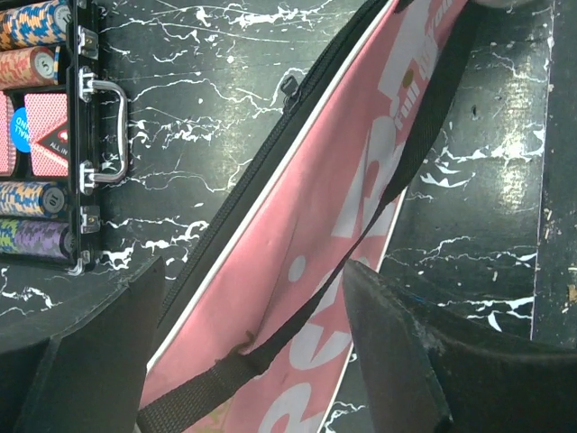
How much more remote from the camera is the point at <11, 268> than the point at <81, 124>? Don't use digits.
Nine centimetres.

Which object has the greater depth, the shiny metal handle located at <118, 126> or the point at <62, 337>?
The shiny metal handle located at <118, 126>.

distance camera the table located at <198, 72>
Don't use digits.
Thirty-eight centimetres.

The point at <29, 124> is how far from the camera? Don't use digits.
Forty-one centimetres.

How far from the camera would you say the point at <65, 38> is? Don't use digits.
Thirty-eight centimetres.

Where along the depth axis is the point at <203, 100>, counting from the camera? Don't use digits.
Thirty-eight centimetres.

